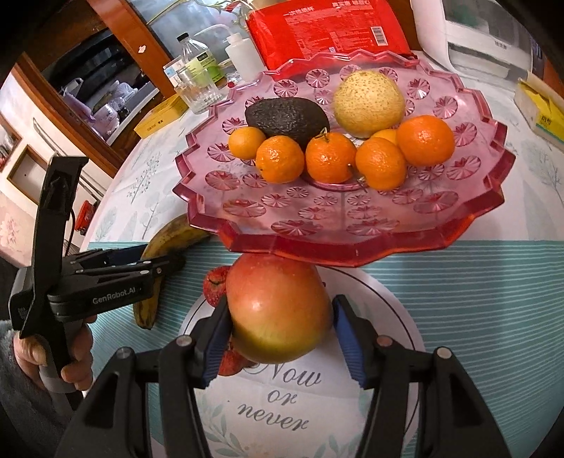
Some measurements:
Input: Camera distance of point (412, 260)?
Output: Looks like 13.0 centimeters.
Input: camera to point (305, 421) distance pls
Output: Roughly 10.6 centimeters.
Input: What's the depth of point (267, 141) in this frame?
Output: The depth is 15.9 centimeters.
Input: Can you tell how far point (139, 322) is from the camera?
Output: About 16.2 centimeters.
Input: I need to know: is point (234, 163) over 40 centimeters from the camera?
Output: No.
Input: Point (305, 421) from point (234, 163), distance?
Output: Best guess: 21.5 centimeters.
